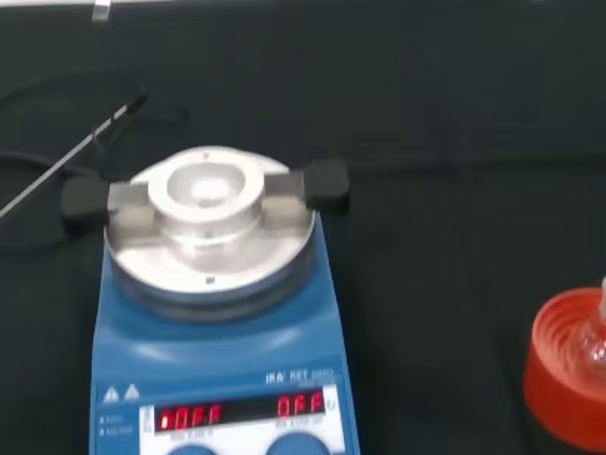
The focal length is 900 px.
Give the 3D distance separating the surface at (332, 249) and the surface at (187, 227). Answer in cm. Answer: About 17.5 cm.
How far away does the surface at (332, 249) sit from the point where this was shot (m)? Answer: About 0.723 m.
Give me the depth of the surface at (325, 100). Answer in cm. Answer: About 88.2 cm.
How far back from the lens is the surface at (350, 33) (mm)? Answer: About 978 mm.
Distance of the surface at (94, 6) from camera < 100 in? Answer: Yes.
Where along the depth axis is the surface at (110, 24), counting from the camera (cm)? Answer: About 100.4 cm.
